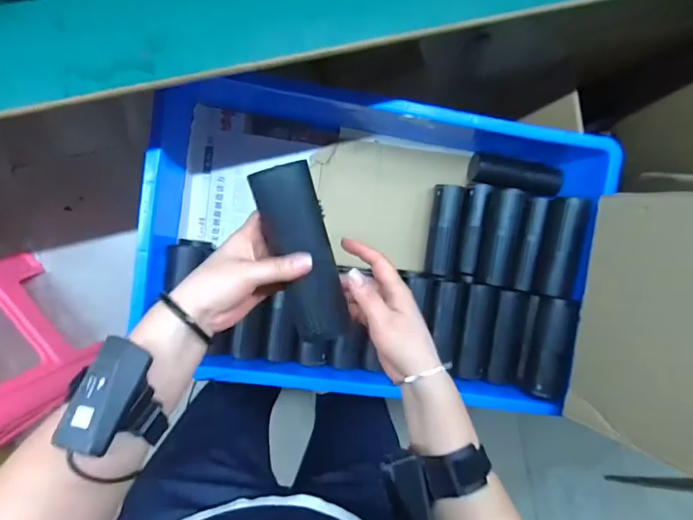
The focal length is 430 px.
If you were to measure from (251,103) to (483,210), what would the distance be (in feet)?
1.464

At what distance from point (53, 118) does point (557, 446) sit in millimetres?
1703

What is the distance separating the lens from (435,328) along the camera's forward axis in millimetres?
725

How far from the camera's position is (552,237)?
0.716m

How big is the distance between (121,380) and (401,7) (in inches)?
17.34

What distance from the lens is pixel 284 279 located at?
360 millimetres

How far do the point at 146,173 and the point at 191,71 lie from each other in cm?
22.3

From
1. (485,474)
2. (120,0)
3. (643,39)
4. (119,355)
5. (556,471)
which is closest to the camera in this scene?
(119,355)

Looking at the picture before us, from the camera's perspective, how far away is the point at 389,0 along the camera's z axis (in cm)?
44.6

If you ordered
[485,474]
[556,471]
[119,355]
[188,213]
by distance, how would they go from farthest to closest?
[556,471] > [188,213] > [485,474] > [119,355]

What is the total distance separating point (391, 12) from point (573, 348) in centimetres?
54.3

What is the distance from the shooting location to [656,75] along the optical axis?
1029mm

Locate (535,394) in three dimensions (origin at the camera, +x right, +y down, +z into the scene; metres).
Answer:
(0.312, 0.222, 0.702)

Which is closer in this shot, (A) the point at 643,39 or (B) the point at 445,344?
(B) the point at 445,344

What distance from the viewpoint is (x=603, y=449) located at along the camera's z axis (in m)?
1.303

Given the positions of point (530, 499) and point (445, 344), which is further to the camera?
point (530, 499)

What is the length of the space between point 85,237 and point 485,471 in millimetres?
1185

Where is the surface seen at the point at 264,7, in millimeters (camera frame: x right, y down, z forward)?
(-84, -259, 437)

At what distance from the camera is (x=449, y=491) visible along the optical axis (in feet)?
1.189

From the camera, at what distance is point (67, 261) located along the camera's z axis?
1.154 m

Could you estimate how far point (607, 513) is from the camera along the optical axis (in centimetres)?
146.8

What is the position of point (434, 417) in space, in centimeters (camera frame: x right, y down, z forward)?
(7.8, 13.9, 37.7)

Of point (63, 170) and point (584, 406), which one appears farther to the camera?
point (63, 170)
